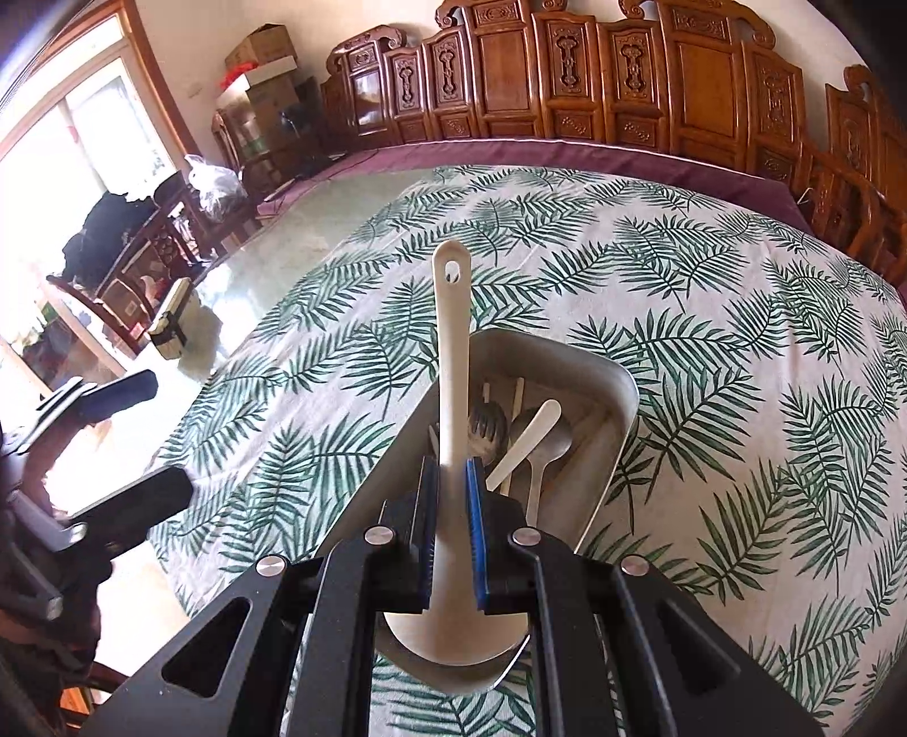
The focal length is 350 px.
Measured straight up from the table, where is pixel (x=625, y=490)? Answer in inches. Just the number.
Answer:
0.0
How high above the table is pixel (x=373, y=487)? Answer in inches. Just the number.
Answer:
1.8
